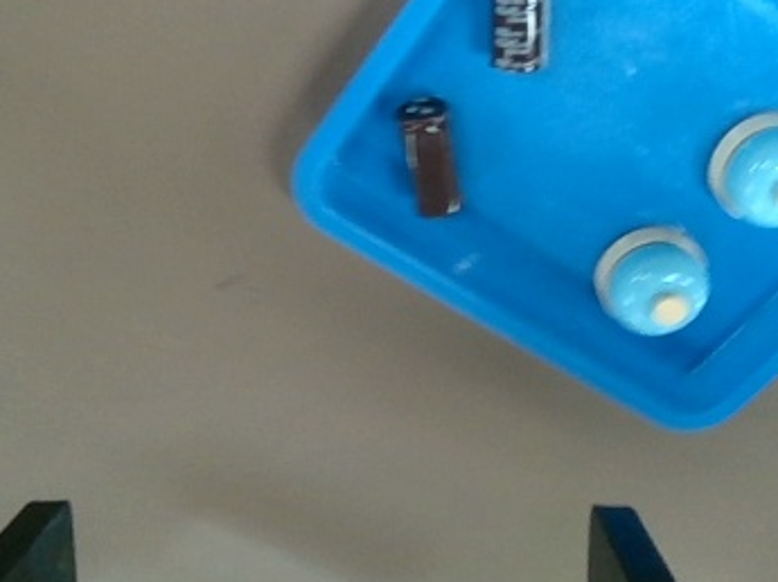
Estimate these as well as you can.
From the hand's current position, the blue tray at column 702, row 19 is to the right.
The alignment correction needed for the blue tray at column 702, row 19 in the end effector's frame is 7in right and 6in up.
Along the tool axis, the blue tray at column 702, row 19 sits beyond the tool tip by 12in.
